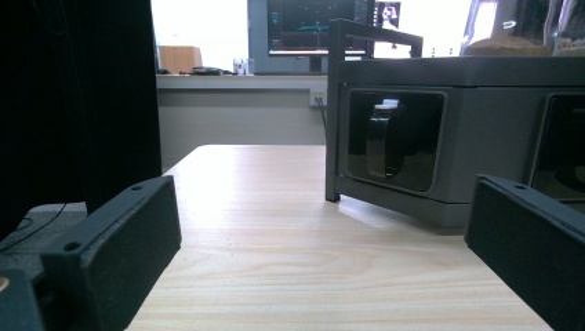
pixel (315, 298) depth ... 18.5 centimetres
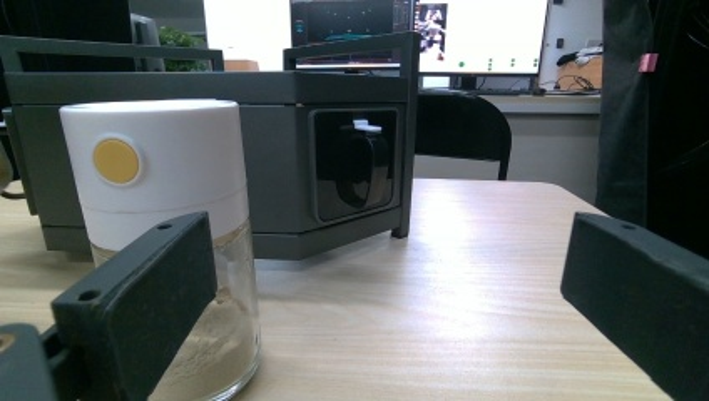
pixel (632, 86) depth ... 115.3 centimetres
